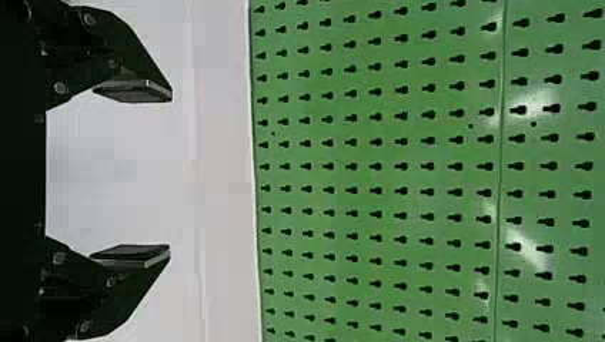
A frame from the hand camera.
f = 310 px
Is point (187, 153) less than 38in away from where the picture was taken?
Yep
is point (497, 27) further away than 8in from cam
Yep
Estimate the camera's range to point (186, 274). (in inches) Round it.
19in
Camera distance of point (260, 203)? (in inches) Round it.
28in
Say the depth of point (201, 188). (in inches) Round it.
21in
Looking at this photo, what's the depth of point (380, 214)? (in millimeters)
643mm
